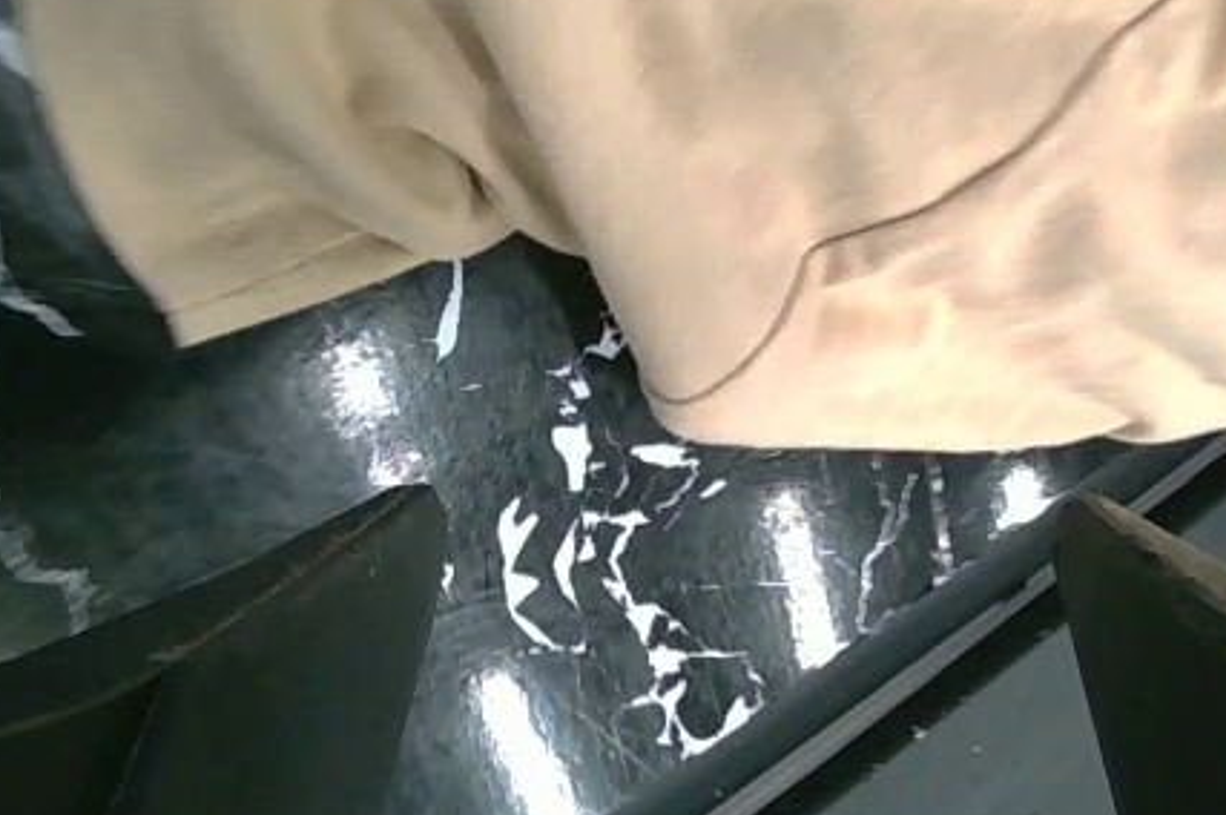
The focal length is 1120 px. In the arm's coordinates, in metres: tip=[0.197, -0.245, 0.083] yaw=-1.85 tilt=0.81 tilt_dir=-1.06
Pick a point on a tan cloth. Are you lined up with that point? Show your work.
Tan cloth: pixel (946, 53)
Spot straight below the gripper: (522, 387)
Offset right in the picture ≈ 0.059 m
Offset up in the picture ≈ 0.059 m
Picture right, in the arm's axes = (cos(yaw), sin(yaw)) = (cos(-1.85), sin(-1.85)) = (-0.276, -0.961)
Picture up, in the arm's axes = (-sin(yaw), cos(yaw)) = (0.961, -0.276)
Move = offset right × picture right + offset up × picture up = 0.059 × (-0.276, -0.961) + 0.059 × (0.961, -0.276) = (0.040, -0.073) m
New position = tip + move = (0.197, -0.245) + (0.040, -0.073) = (0.237, -0.318) m
Length of the move = √(0.040² + (-0.073)²) = 0.083 m
Lined up (within 0.02 m)? 0.083 ≥ 0.02, so no
